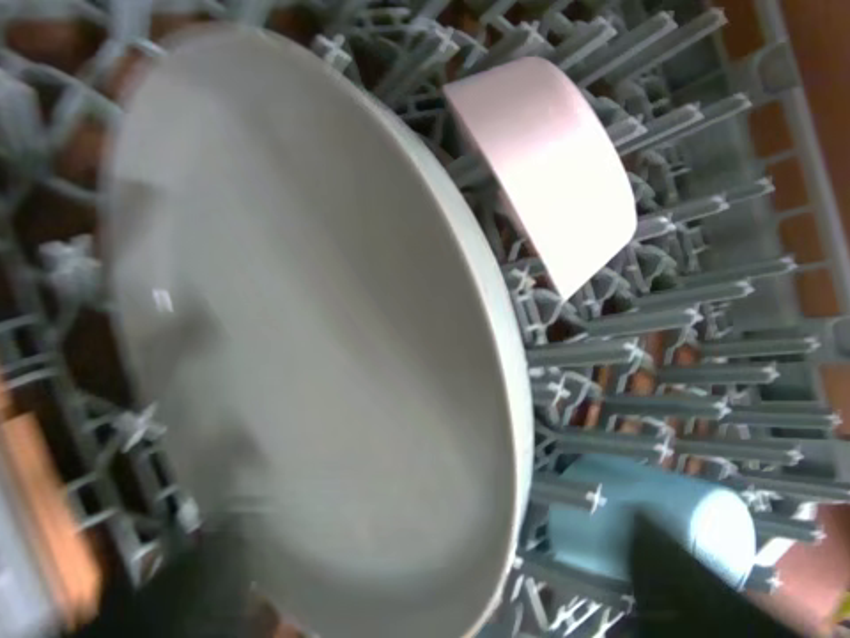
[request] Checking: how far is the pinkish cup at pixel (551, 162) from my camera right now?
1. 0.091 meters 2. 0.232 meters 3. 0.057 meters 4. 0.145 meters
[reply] 2. 0.232 meters
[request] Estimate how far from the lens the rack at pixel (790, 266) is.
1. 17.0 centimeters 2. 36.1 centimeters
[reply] 2. 36.1 centimeters
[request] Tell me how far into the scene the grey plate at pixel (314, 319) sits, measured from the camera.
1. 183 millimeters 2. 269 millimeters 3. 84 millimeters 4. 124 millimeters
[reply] 1. 183 millimeters
